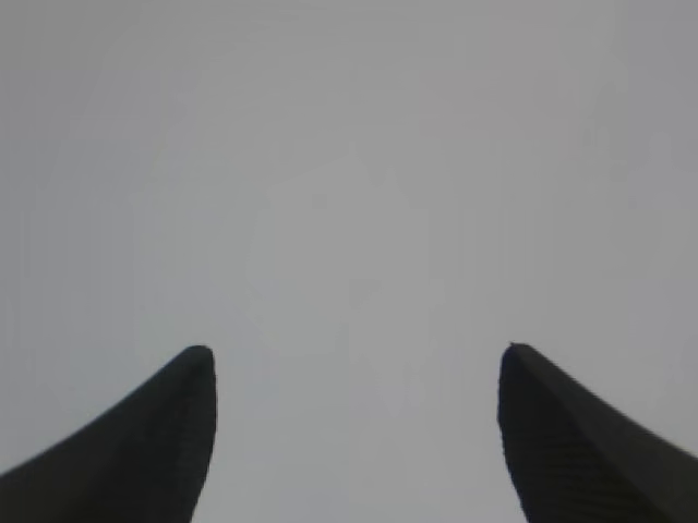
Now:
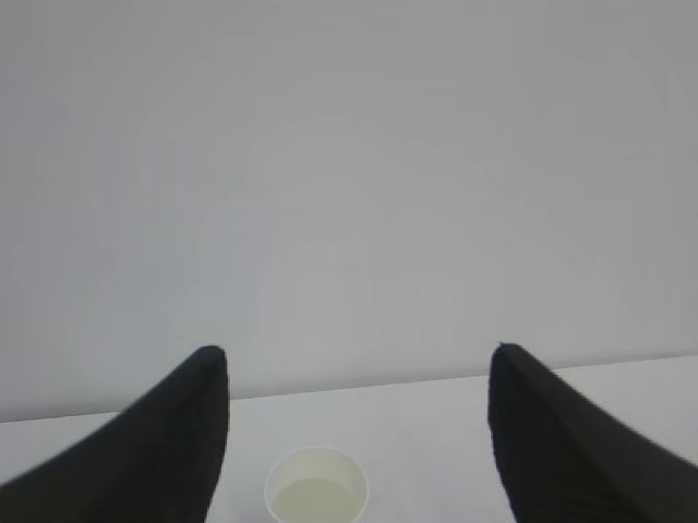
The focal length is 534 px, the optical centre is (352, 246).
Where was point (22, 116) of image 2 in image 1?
out of view
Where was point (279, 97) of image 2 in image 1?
[49, 60]
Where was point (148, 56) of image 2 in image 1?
out of view
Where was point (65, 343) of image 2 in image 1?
out of view
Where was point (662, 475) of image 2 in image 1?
on the gripper
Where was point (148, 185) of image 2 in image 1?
out of view
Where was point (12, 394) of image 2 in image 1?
out of view
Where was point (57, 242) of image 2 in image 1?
out of view
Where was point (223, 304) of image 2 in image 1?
out of view
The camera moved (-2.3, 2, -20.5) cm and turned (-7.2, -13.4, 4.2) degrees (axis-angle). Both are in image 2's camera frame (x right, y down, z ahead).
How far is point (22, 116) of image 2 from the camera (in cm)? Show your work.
Same point in image 1: out of view, so can't triangulate
Estimated depth ~ 43.7 cm
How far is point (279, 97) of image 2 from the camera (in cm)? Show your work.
Same point in image 1: (49, 60)
Lens distortion: small
With the camera's turn undone = (49, 60) rotated by (7.2, 13.4, -4.2) degrees = (173, 22)
Parallax in x = 173 - 279 = -106 px
Pixels from centre = 173 - 352 = -179 px
Depth = (focal length * move right - pixels from centre * move ahead) / parallax = (534 * (-2.3) - (-179) * (-20.5)) / (-106) = (-1228.2 - 3669.5) / (-106) = -4897.7 / (-106) = 46.2 cm
